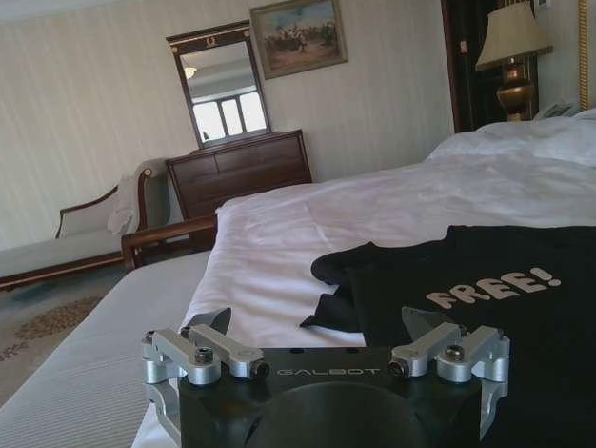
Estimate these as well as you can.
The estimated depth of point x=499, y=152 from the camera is 142.0 cm.
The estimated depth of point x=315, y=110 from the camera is 356.8 cm.
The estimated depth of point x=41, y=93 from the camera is 329.0 cm.
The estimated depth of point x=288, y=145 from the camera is 314.6 cm.
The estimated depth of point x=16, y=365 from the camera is 197.8 cm.
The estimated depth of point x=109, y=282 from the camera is 303.7 cm.
